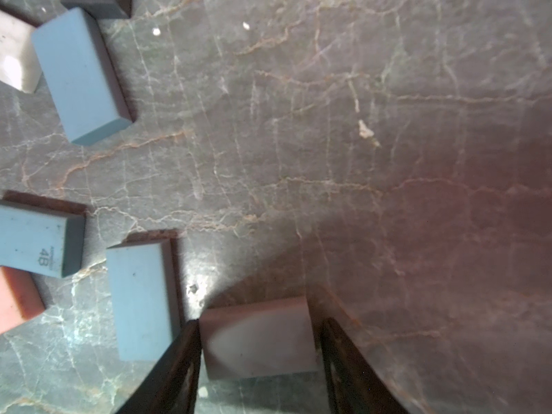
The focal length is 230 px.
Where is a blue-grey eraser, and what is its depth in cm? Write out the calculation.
Pixel: (70, 49)
Edge pixels: (49, 88), (111, 65)
Apparent span = √((111 − 49)² + (88 − 65)²) = 66 px
Physical span ≈ 2.6 cm
Depth = focal length × physical span ÷ apparent span = 230 × 2.6 ÷ 66 = 9.1 cm
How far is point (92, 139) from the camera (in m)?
0.10
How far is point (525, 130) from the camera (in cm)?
8.7
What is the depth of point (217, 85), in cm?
9.7
